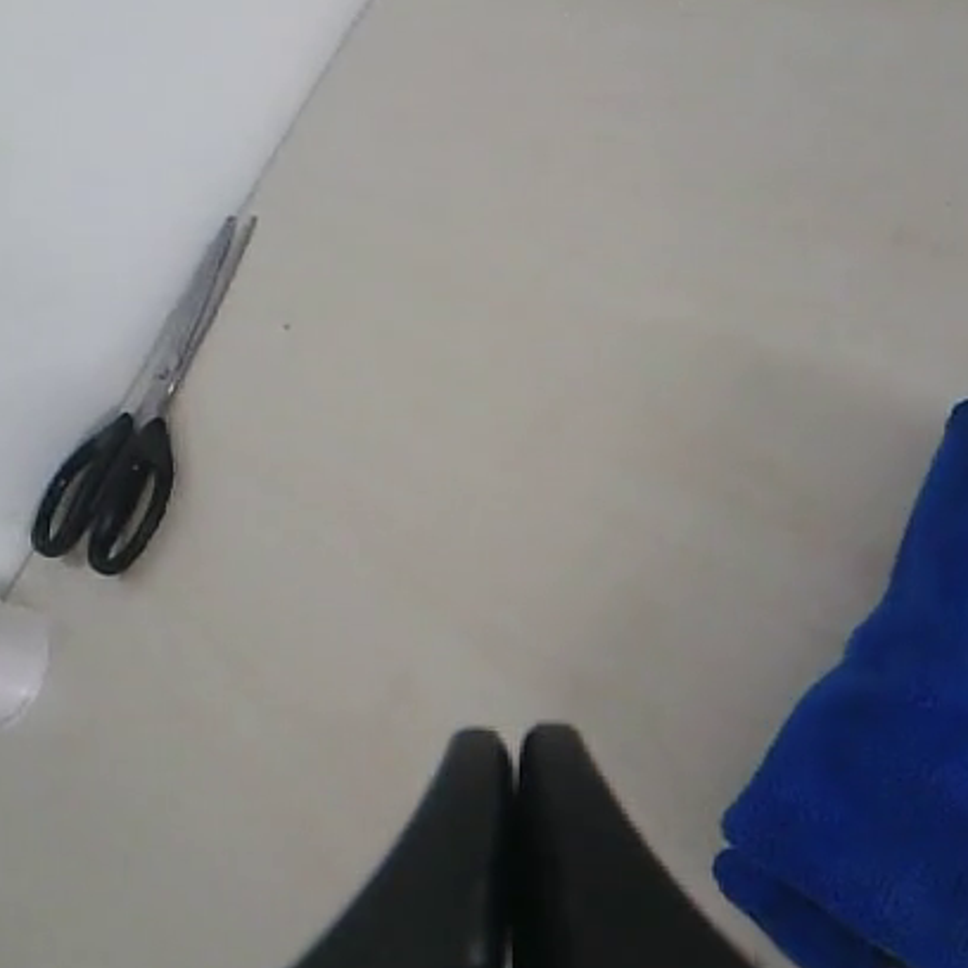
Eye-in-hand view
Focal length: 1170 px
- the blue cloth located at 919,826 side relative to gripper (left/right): right
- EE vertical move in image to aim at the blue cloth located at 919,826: down
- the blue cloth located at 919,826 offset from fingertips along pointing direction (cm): 14
